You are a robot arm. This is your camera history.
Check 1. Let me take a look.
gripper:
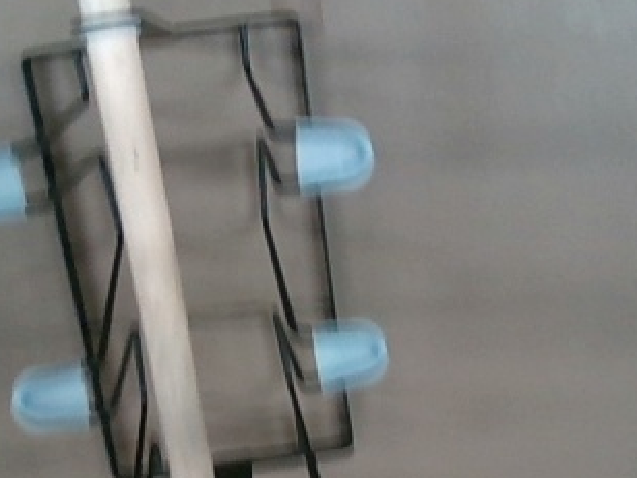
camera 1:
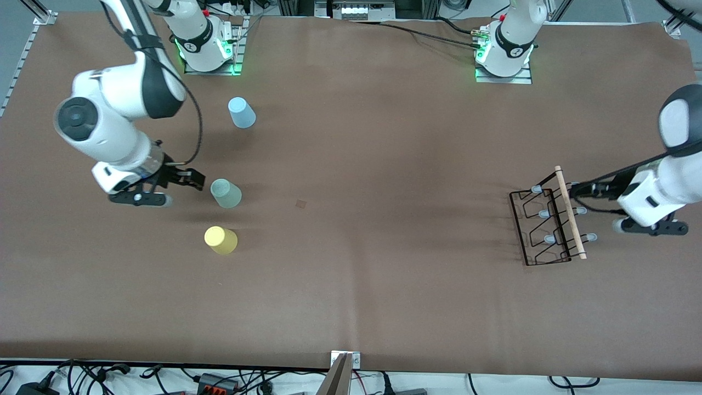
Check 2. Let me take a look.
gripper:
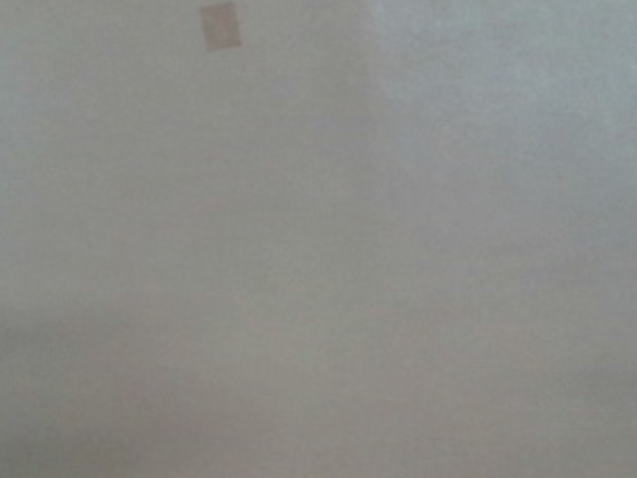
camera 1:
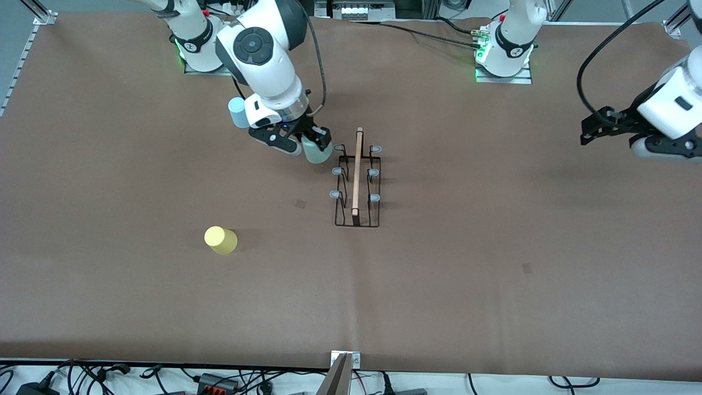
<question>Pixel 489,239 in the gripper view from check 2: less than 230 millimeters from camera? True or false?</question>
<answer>False.</answer>
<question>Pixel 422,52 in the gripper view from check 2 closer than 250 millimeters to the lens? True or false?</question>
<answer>False.</answer>
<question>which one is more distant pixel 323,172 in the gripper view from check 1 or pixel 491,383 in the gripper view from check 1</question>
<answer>Pixel 491,383 in the gripper view from check 1.</answer>
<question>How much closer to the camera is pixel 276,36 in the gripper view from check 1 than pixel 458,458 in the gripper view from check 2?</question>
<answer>201 millimeters.</answer>
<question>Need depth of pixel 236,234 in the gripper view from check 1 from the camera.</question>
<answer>Roughly 410 millimeters.</answer>
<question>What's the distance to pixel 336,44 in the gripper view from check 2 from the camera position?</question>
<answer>Roughly 562 millimeters.</answer>
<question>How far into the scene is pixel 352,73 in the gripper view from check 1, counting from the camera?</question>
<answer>Roughly 398 millimeters.</answer>
